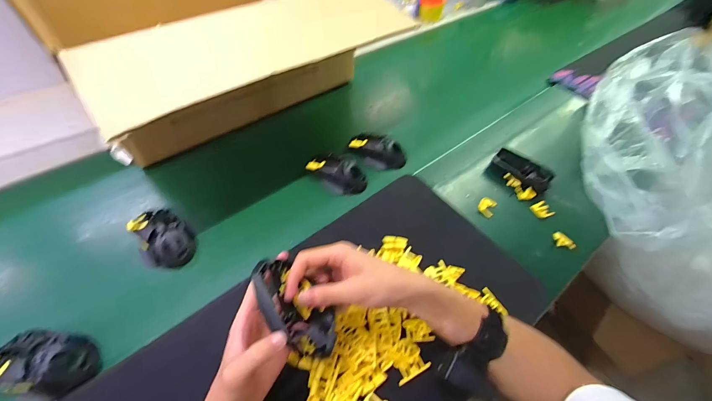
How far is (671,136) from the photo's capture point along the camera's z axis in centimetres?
67.2

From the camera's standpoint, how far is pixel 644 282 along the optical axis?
0.603 meters

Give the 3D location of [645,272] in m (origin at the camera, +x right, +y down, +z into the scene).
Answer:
(0.553, 0.138, 0.589)

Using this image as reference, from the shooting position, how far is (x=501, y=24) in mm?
1184

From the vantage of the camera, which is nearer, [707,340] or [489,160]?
[489,160]

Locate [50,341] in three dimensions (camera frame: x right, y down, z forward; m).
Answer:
(-0.367, 0.169, 0.370)

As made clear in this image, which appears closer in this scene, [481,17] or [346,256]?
[346,256]

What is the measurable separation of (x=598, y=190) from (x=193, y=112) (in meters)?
0.775

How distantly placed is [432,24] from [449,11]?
13.8cm

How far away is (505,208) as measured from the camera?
549mm

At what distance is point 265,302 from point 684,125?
92.8 centimetres

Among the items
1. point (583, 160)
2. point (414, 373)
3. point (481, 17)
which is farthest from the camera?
point (481, 17)

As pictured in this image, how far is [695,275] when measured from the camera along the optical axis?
0.563 m

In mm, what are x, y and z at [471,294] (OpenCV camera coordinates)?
(168, 136, 446)

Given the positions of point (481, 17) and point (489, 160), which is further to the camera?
point (481, 17)

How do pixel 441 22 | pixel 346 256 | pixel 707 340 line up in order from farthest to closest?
pixel 441 22 > pixel 707 340 > pixel 346 256

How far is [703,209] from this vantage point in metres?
0.579

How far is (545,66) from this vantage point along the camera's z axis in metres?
1.097

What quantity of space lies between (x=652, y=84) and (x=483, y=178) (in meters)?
0.504

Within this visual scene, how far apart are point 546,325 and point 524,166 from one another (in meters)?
0.777

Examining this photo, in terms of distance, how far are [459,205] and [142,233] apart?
515mm

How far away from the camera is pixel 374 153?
59.3 centimetres

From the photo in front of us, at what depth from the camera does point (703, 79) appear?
709 mm
